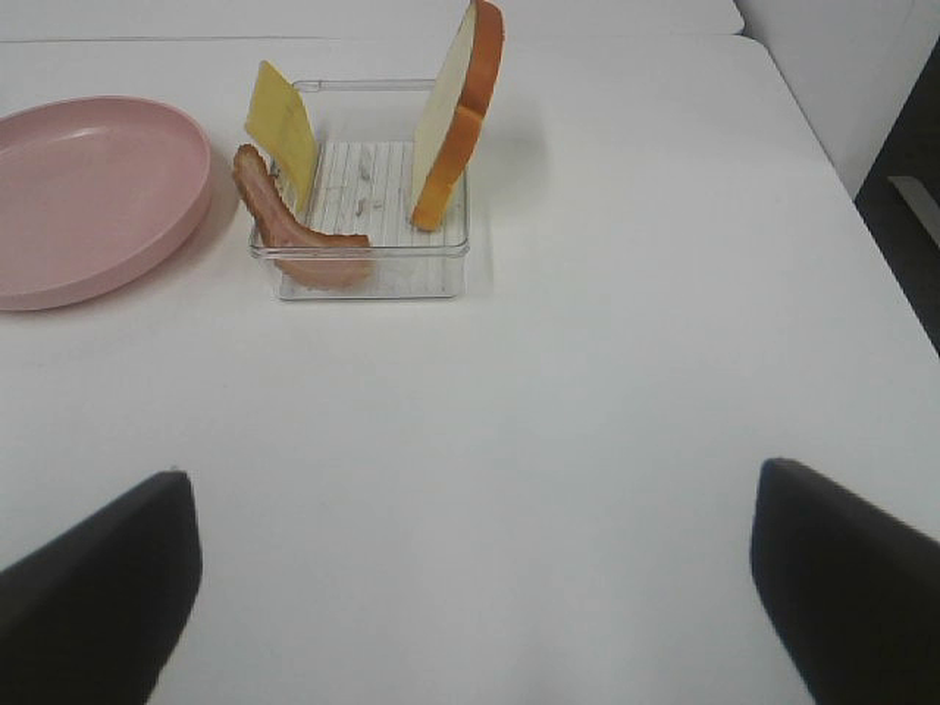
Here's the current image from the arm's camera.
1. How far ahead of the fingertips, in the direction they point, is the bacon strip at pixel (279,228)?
Around 347 mm
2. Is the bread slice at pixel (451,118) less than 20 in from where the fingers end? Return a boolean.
True
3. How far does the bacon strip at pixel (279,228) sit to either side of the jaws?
110 mm left
